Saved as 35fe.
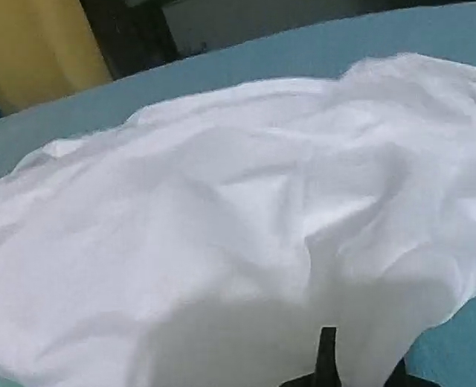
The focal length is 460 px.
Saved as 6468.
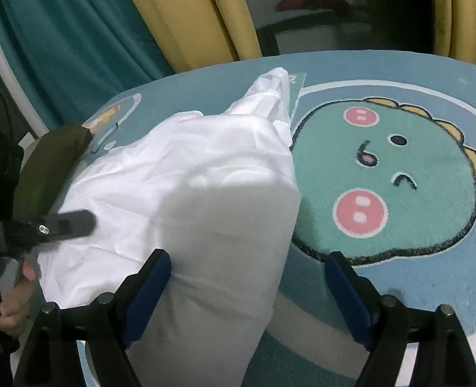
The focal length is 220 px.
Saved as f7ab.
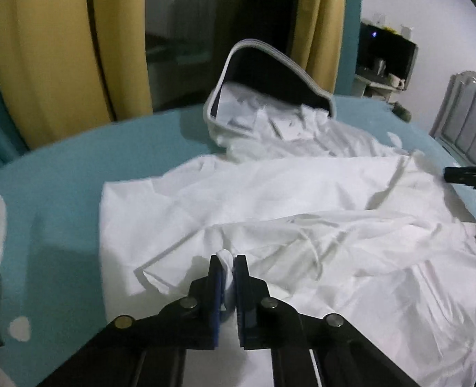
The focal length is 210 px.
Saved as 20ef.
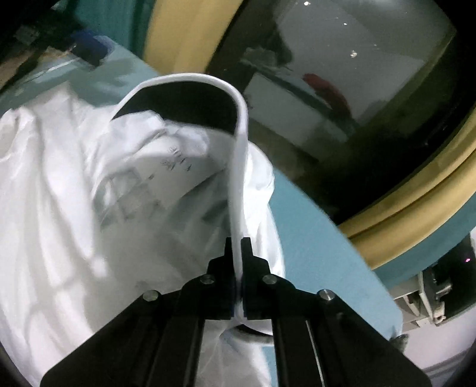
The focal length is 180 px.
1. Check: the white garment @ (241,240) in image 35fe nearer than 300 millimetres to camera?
yes
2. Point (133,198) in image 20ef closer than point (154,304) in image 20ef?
no
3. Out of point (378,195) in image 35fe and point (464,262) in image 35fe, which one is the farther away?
point (378,195) in image 35fe
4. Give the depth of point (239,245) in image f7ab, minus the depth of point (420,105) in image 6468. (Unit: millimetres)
-27
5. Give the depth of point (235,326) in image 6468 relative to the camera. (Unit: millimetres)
93
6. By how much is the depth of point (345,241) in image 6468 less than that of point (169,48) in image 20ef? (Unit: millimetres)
218
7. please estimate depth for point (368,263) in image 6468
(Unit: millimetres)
107
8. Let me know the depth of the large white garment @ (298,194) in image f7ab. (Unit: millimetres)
188
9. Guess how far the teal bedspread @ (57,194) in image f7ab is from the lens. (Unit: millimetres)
179
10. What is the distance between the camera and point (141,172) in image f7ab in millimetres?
213
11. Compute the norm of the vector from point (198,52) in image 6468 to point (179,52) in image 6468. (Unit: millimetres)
59
